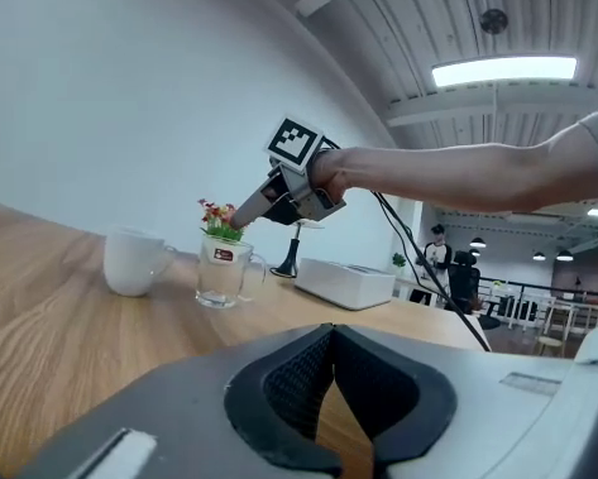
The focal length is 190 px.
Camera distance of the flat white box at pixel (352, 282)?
404 mm

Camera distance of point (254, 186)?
1179 mm

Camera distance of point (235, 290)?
293 mm

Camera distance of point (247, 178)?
1140 mm

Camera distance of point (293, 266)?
712 mm

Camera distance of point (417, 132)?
2242 mm

